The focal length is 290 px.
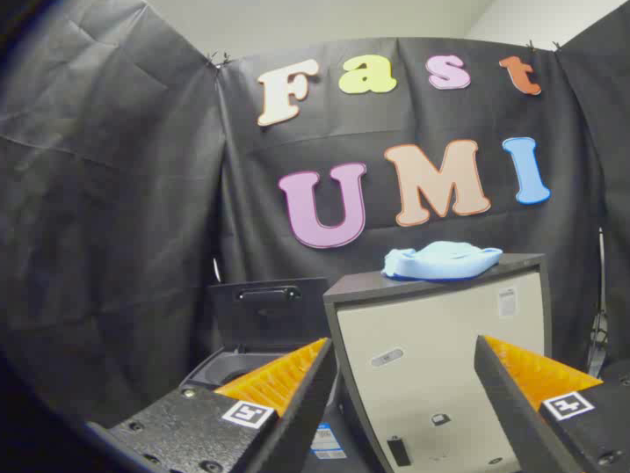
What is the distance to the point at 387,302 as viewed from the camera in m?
0.364

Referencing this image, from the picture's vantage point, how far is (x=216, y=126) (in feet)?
3.616

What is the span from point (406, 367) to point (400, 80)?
1.080 m

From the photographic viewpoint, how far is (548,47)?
75.8 centimetres

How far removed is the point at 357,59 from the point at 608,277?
4.796 feet

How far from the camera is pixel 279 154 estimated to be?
1.019 metres

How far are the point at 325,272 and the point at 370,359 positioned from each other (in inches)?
23.96

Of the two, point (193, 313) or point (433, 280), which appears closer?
point (433, 280)

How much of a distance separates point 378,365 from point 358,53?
4.101ft

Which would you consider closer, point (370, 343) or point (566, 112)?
point (370, 343)

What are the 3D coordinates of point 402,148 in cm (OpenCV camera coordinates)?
(28.7, -34.8, 90.7)

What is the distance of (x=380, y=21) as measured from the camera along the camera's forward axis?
114.9 centimetres

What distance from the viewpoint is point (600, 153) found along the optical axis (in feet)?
2.175

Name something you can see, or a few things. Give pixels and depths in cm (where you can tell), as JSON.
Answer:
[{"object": "cream-fronted cabinet", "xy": [445, 386], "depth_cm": 32.9}, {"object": "clothes", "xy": [441, 260]}, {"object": "washing machine", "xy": [234, 368]}]

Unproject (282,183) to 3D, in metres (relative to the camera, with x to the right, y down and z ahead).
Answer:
(-0.121, -0.209, 1.003)

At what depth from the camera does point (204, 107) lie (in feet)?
3.491

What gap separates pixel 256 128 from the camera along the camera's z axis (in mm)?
1059
